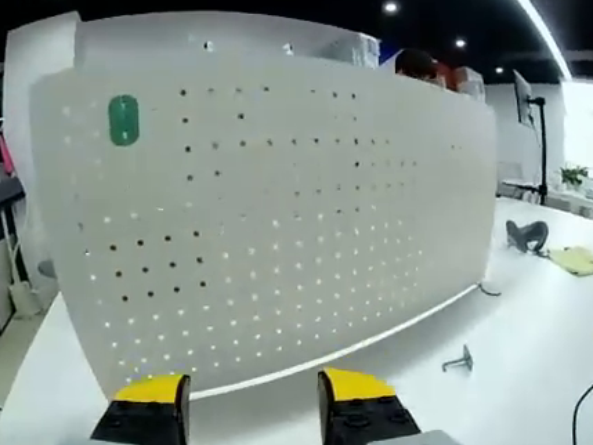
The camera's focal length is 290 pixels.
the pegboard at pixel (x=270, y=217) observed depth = 0.286 m
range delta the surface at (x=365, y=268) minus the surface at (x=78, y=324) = 0.147 m
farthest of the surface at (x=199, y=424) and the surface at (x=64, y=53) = The surface at (x=64, y=53)
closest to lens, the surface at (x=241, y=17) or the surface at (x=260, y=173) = The surface at (x=260, y=173)
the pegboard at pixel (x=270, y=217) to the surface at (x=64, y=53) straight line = 2.616 m
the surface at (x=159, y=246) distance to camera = 0.241 m
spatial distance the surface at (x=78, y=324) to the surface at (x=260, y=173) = 0.237 m
